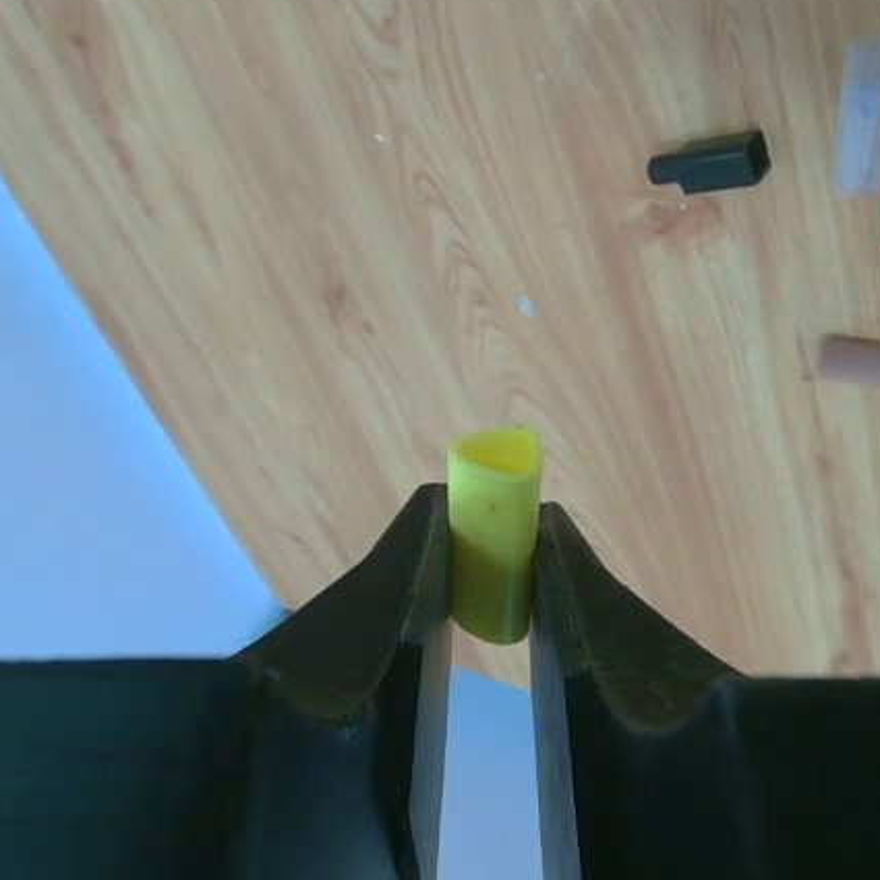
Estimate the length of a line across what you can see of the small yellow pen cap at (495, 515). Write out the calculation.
True size: about 3.2 cm
Endpoints: (495, 429), (495, 644)
Apparent size = 644 - 429 = 215 px
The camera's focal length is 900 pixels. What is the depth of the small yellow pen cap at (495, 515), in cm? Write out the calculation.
Distance from the camera = focal length * true size / apparent size = 900 * 3.2 / 215 = 13.4 cm
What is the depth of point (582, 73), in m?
0.268
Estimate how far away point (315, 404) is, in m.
0.479
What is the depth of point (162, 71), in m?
0.376
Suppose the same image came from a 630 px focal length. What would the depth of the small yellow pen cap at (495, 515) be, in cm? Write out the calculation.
Distance from the camera = focal length * true size / apparent size = 630 * 3.2 / 215 = 9.4 cm
